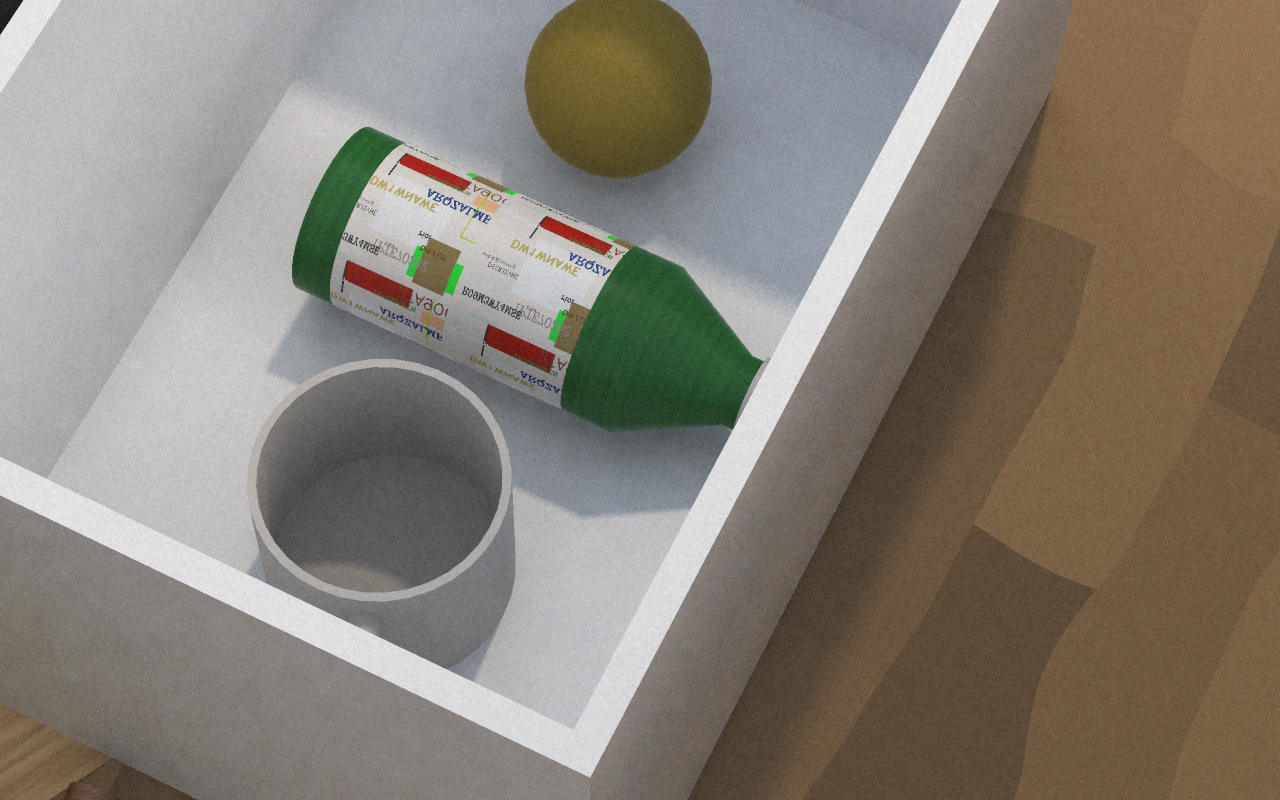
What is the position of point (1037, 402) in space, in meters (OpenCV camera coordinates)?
(0.141, 0.001, 1.224)

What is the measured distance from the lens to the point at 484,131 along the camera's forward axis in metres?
1.261

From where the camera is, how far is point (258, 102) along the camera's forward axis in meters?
1.242

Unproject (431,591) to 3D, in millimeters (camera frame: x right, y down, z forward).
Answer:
(-67, 61, 1105)

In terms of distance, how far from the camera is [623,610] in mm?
1184

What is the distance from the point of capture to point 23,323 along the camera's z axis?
1.116 meters

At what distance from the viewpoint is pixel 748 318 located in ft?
4.040

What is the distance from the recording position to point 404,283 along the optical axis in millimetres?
1178

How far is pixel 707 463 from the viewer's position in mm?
1208

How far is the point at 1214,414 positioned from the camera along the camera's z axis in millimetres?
1223

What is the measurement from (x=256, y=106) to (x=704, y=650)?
31.4 cm

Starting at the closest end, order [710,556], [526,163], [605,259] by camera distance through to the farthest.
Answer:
1. [710,556]
2. [605,259]
3. [526,163]

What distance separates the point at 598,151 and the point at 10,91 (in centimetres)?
25.5

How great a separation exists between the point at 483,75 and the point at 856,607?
0.806ft

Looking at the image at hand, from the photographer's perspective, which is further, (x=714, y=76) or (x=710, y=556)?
(x=714, y=76)

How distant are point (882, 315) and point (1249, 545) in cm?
18.9

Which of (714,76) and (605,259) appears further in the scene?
(714,76)
